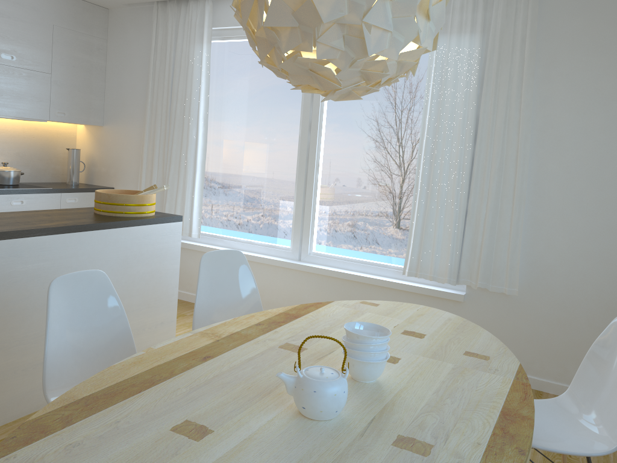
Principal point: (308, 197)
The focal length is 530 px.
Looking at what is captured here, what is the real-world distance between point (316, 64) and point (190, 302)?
12.6 ft

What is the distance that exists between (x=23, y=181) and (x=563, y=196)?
184 inches

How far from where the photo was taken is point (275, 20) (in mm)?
1396

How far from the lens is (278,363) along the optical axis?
1745 mm

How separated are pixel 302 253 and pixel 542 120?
2062 mm

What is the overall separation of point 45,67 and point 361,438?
457 centimetres

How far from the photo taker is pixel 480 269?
353 centimetres

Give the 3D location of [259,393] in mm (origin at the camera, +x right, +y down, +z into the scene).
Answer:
(-140, 558, 1517)

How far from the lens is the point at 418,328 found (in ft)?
7.36

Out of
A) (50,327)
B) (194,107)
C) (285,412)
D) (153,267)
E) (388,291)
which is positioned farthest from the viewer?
(194,107)

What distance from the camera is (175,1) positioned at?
480 centimetres

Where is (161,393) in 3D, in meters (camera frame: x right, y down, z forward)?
(-0.41, 0.54, 1.47)

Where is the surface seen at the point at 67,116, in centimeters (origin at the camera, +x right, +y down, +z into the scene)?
(-225, -76, 499)

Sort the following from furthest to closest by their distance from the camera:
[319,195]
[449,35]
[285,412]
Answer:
1. [319,195]
2. [449,35]
3. [285,412]

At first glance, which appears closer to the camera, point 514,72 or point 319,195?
point 514,72

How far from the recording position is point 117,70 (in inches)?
206

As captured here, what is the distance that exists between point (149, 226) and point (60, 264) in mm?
632

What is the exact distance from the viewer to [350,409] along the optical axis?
57.7 inches

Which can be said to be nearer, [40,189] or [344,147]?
[344,147]

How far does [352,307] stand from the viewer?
97.5 inches

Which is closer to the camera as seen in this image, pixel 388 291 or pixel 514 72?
pixel 514 72

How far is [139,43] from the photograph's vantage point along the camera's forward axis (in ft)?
16.7

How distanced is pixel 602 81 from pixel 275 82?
2.43 meters
